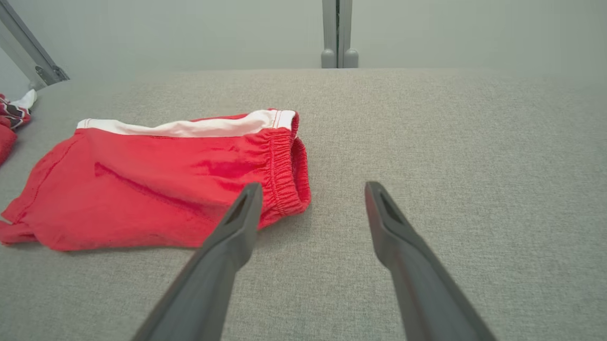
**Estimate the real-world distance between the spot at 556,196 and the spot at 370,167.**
6.8 inches

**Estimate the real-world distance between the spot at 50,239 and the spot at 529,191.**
17.5 inches

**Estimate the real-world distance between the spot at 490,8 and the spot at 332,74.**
19.9 inches

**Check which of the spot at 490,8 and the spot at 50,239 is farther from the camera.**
the spot at 490,8

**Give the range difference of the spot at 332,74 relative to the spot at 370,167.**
5.8 inches

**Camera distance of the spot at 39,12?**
30.0 inches

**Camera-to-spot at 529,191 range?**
9.4 inches

